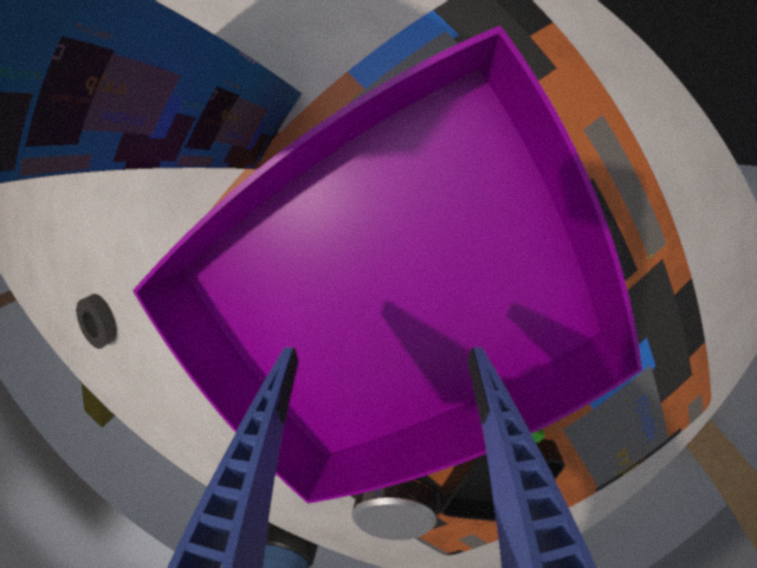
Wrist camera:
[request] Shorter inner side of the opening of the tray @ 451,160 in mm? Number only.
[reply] 210
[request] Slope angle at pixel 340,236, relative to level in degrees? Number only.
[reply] 0
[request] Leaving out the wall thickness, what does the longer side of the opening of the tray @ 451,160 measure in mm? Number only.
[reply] 266
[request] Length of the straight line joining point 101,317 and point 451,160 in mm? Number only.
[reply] 361
